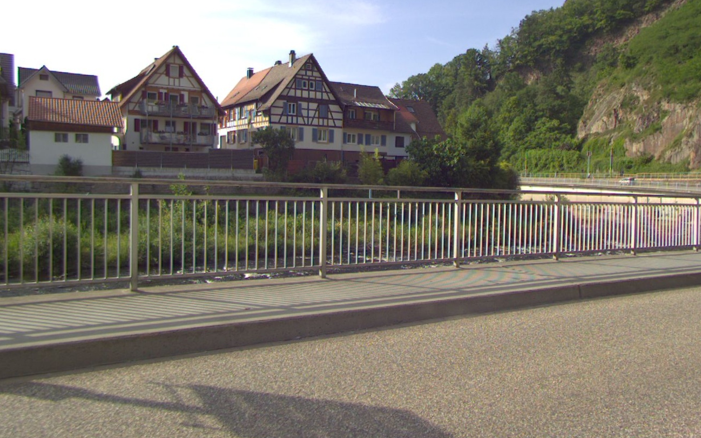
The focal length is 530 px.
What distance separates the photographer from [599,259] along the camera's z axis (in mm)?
9679

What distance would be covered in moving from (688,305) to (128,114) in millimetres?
51130

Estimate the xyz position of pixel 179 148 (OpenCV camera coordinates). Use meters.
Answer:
(-15.51, -6.12, 47.38)

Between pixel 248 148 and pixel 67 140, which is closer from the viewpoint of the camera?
pixel 67 140

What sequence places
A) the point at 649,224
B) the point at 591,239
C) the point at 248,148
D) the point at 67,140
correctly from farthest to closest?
the point at 248,148 → the point at 67,140 → the point at 649,224 → the point at 591,239

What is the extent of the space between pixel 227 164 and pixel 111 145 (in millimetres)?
10104

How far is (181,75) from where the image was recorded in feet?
172

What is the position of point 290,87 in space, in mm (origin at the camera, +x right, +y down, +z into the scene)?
(-6331, -13340, 55311)

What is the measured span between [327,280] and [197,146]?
5016cm

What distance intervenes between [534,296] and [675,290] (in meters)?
2.71

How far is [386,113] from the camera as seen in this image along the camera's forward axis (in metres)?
62.6

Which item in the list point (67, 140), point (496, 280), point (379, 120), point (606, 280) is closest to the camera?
point (496, 280)

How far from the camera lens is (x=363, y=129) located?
61627 millimetres

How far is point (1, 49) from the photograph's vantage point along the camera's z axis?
5256 cm

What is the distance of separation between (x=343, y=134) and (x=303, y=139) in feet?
17.9

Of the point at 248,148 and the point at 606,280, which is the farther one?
the point at 248,148

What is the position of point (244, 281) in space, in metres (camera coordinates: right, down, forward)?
(-1.34, 0.75, 6.73)

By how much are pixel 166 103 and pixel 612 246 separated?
47.6m

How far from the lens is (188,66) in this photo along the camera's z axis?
52421 millimetres

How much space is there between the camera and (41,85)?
2487 inches

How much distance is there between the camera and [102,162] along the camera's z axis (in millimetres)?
44731

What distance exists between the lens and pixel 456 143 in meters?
60.2

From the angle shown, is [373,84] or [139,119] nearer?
[139,119]
